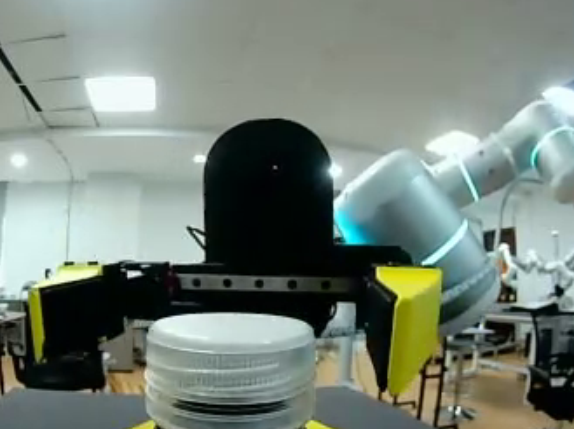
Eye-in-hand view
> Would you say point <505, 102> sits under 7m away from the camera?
yes
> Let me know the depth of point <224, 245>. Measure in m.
0.20m
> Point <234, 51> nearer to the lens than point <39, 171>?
yes
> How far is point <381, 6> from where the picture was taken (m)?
1.84m
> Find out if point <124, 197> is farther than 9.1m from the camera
no
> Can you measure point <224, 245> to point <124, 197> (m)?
4.23m
